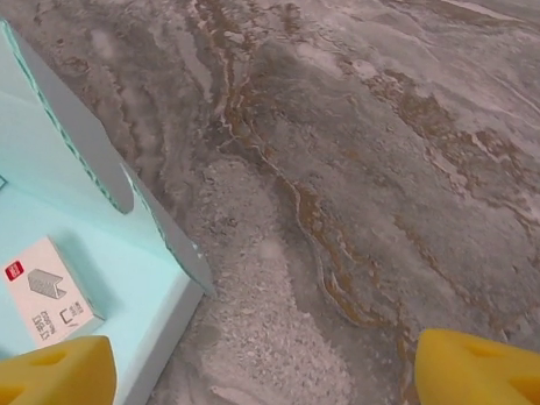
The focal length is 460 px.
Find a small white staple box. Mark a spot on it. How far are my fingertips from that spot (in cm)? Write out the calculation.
Where the fingertips would meet: at (265, 354), depth ~ 9.3 cm
Small white staple box: at (55, 310), depth ~ 22.2 cm
Ahead = object depth - fingertip depth = 22.2 - 9.3 = 12.9 cm
Right of the fingertips ~ -10.2 cm
Down from the fingertips ~ 2.8 cm
Total distance = sqrt(ahead**2 + right**2 + down**2) = sqrt(12.9**2 + (-10.2)**2 + 2.8**2) = 16.7 cm
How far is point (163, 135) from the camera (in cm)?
28.7
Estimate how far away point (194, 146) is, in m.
0.281
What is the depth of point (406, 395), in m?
0.207
